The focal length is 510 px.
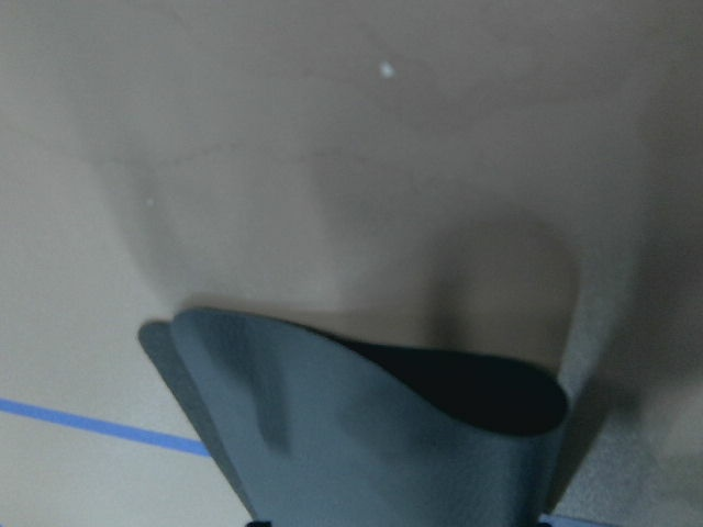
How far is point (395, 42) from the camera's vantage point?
2.83 inches

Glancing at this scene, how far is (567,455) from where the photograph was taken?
12.3 centimetres

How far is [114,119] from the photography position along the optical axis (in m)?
0.094

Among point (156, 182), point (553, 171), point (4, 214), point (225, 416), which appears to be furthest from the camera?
point (225, 416)

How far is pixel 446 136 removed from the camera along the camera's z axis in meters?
0.079

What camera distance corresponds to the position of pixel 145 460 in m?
0.194

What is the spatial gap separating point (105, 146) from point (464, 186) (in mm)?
69

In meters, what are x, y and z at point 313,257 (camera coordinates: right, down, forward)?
(-0.008, -0.001, 0.104)

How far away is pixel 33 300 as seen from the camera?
0.473 feet

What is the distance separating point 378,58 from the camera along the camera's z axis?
0.243ft

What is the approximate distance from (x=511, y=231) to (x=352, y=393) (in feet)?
0.181

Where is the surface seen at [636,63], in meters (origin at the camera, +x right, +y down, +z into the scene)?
(0.037, -0.026, 0.066)

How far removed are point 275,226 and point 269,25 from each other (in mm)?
38

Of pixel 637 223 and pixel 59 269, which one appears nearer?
pixel 637 223

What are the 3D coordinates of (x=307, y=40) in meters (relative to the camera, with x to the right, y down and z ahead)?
(-0.007, -0.033, 0.075)

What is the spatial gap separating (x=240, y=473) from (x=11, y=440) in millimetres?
126

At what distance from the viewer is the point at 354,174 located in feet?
0.290

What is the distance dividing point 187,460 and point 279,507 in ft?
0.127

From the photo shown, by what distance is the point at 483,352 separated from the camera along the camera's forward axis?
4.26 inches

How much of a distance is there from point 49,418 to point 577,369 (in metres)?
0.190

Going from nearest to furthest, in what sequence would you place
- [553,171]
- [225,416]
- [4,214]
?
1. [553,171]
2. [4,214]
3. [225,416]

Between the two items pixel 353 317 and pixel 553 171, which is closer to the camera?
pixel 553 171
